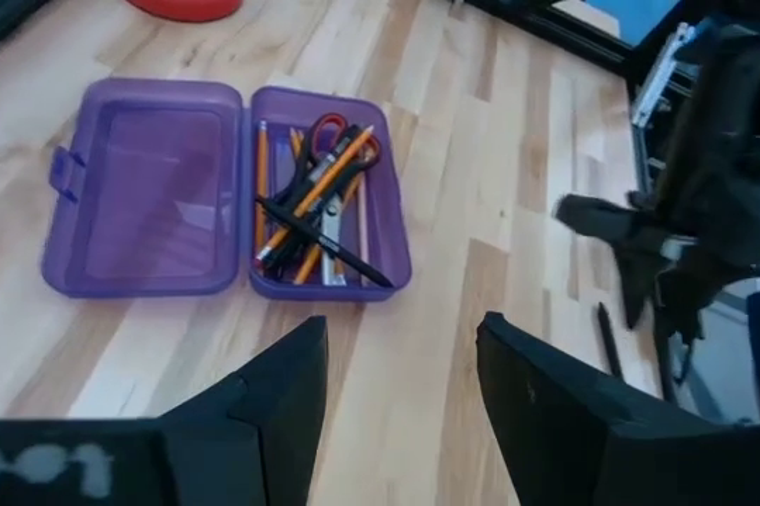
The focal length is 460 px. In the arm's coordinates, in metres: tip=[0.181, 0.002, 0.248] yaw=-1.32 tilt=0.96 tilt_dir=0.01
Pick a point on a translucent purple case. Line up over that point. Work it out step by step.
Translucent purple case: at (154, 173)
Spot straight below the gripper: (262, 475)
Gap right in the picture ≈ -0.124 m
Gap up in the picture ≈ 0.237 m
Picture right, in the arm's axes = (cos(yaw), sin(yaw)) = (cos(-1.32), sin(-1.32)) = (0.248, -0.969)
Picture up, in the arm's axes = (-sin(yaw), cos(yaw)) = (0.969, 0.248)
Move = gap right * picture right + gap up * picture up = -0.124 * (0.248, -0.969) + 0.237 * (0.969, 0.248) = (0.199, 0.179) m
Goal = tip + move = (0.181, 0.002) + (0.199, 0.179) = (0.380, 0.181) m
Distance to move = sqrt(0.199^2 + 0.179^2) = 0.268 m
Lined up already (within 0.02 m)? 0.268 >= 0.02, so no
